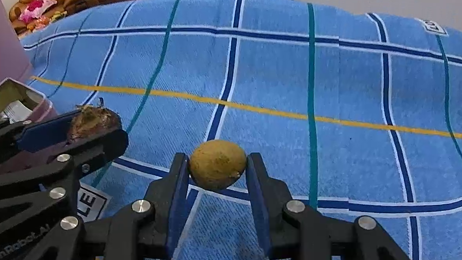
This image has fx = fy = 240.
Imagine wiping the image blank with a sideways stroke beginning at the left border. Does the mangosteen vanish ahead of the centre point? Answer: yes
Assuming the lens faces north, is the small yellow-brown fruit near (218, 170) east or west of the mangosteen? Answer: east
